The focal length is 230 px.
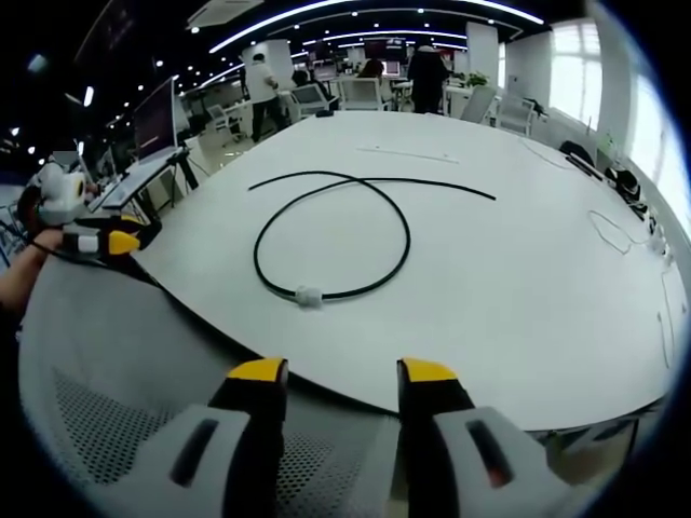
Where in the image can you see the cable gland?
[308, 295]

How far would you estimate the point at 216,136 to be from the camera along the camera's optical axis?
391.6 cm

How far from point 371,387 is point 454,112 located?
3258 mm

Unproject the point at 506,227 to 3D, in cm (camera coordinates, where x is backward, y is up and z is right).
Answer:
(-32.8, 6.1, 28.8)

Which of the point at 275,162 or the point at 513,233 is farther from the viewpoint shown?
the point at 275,162

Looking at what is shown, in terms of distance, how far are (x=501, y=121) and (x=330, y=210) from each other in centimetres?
283.0

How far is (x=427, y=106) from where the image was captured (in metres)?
2.010

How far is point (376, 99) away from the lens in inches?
79.77

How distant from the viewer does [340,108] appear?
7.670 ft

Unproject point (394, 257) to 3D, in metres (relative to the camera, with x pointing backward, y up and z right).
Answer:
(-0.311, 0.006, 0.069)

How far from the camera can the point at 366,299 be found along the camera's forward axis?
0.272m

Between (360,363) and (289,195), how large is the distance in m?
0.367

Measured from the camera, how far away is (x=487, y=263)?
0.282 metres

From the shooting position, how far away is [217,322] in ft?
0.879

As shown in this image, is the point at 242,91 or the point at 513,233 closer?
the point at 513,233

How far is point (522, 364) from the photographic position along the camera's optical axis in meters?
0.181

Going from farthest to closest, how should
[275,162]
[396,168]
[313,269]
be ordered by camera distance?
[275,162]
[396,168]
[313,269]

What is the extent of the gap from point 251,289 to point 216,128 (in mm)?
5188
